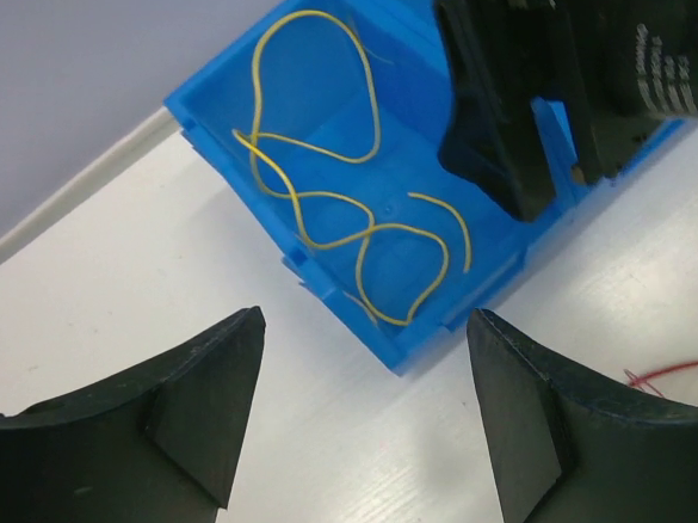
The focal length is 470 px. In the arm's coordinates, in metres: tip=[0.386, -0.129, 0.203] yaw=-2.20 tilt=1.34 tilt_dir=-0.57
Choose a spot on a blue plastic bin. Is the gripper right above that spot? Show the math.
Blue plastic bin: at (316, 98)
Going straight down, the gripper lands at: (447, 404)
Offset right in the image ≈ -0.086 m
Offset up in the image ≈ 0.242 m
Image right, in the arm's axes = (cos(yaw), sin(yaw)) = (cos(-2.20), sin(-2.20)) = (-0.589, -0.808)
Image up, in the arm's axes = (-sin(yaw), cos(yaw)) = (0.808, -0.589)
Move = offset right × image right + offset up × image up = -0.086 × (-0.589, -0.808) + 0.242 × (0.808, -0.589) = (0.246, -0.073) m
Target = tip + move = (0.386, -0.129) + (0.246, -0.073) = (0.632, -0.202) m
Distance to move = √(0.246² + (-0.073)²) = 0.257 m
Lined up (within 0.02 m)? 0.257 ≥ 0.02, so no
